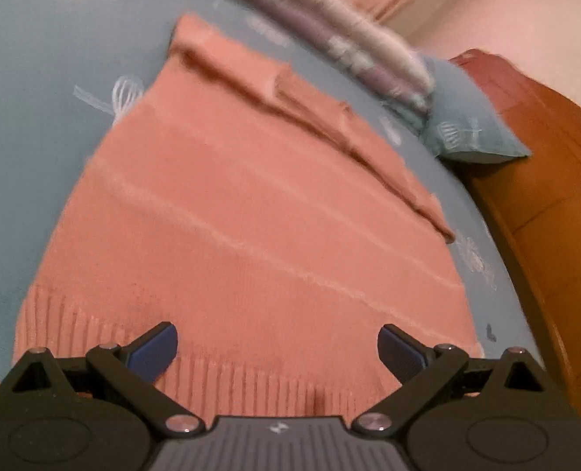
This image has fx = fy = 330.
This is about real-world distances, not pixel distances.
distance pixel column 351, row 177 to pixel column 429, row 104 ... 34.6 in
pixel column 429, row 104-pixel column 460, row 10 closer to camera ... Pixel column 429, row 104
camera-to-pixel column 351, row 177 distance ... 15.5 in
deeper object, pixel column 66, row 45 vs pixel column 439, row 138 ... Pixel column 439, row 138
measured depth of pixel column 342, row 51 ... 34.8 in
